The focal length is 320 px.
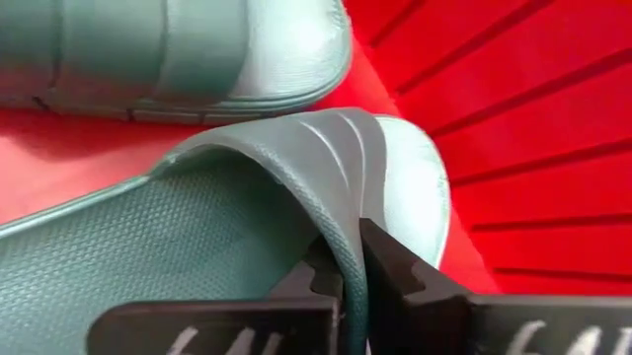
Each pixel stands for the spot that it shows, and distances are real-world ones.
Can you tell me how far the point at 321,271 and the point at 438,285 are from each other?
2.4 centimetres

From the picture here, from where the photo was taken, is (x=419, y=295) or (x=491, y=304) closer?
(x=491, y=304)

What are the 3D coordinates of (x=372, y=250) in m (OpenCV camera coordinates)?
(0.013, 0.018, 0.081)

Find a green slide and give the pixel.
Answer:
[198, 248]

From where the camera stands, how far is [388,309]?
0.068m

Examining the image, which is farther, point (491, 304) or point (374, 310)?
point (374, 310)

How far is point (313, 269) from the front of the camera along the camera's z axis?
2.76 inches

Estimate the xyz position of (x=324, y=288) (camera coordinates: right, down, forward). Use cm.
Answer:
(0.1, 2.1, 6.2)

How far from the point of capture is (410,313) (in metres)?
0.057

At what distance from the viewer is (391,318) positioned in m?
0.066

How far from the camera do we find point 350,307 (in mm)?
73

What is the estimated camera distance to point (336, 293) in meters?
0.061

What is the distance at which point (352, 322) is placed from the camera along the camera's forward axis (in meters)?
0.074

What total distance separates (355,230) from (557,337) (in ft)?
0.167

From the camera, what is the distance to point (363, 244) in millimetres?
87

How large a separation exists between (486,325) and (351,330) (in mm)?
44
